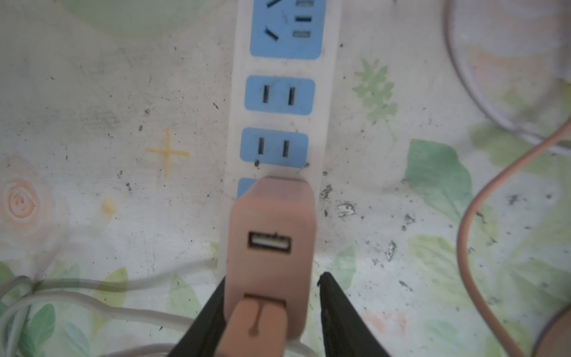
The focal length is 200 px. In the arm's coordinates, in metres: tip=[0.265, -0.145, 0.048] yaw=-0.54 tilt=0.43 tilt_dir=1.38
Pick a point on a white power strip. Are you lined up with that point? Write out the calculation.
White power strip: pixel (290, 25)
Where the gripper would land: (285, 249)
Gap right in the picture ≈ 0.006 m
Gap up in the picture ≈ 0.115 m
Picture right, in the arm's axes = (cos(yaw), sin(yaw)) = (cos(-0.54), sin(-0.54)) = (0.858, -0.514)
Picture up, in the arm's axes = (-sin(yaw), cos(yaw)) = (0.514, 0.858)
Move = gap right × picture right + gap up × picture up = 0.006 × (0.858, -0.514) + 0.115 × (0.514, 0.858) = (0.064, 0.096) m
Goal = tip + move = (0.265, -0.145) + (0.064, 0.096) = (0.329, -0.049) m
Length of the move = √(0.064² + 0.096²) = 0.115 m
Lined up (within 0.02 m)? 0.115 ≥ 0.02, so no
